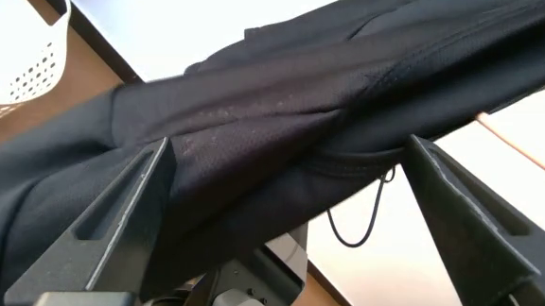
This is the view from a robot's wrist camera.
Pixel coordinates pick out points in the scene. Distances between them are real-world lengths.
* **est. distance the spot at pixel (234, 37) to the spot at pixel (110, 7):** 0.5 m
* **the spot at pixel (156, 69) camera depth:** 1.4 m
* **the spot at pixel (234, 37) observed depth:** 1.2 m
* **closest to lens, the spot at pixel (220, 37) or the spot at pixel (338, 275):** the spot at pixel (220, 37)
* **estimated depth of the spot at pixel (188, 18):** 1.2 m
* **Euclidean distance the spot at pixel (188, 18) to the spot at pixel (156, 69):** 0.3 m
